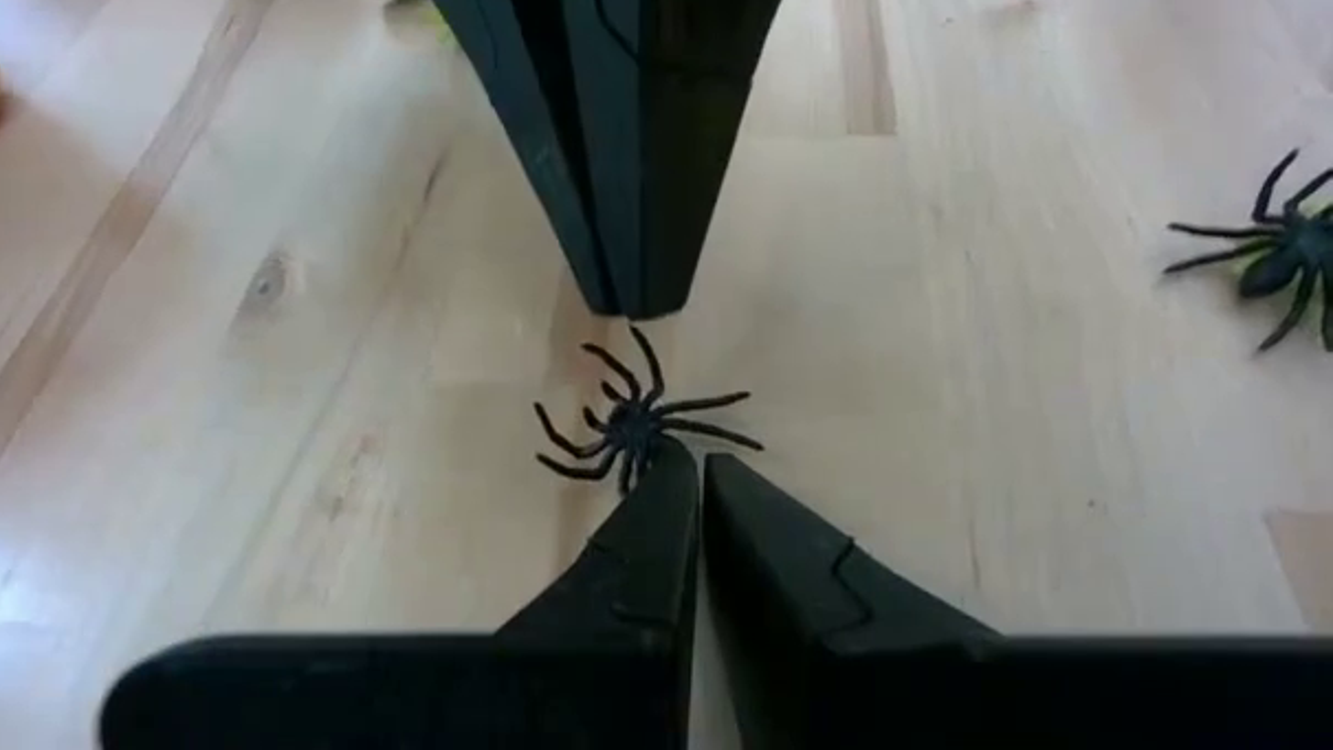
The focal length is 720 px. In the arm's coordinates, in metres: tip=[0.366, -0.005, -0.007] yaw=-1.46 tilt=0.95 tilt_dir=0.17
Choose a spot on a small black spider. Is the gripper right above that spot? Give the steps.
Small black spider: at (634, 418)
Spot straight below the gripper: (701, 488)
Error right in the image ≈ -0.011 m
Error up in the image ≈ 0.013 m
Image right, in the arm's axes = (cos(yaw), sin(yaw)) = (cos(-1.46), sin(-1.46)) = (0.111, -0.994)
Image up, in the arm's axes = (-sin(yaw), cos(yaw)) = (0.994, 0.111)
Move = error right × image right + error up × image up = -0.011 × (0.111, -0.994) + 0.013 × (0.994, 0.111) = (0.012, 0.012) m
Goal = tip + move = (0.366, -0.005) + (0.012, 0.012) = (0.378, 0.007) m
Length of the move = √(0.012² + 0.012²) = 0.017 m
Lined up (within 0.02 m)? 0.017 < 0.02, so yes
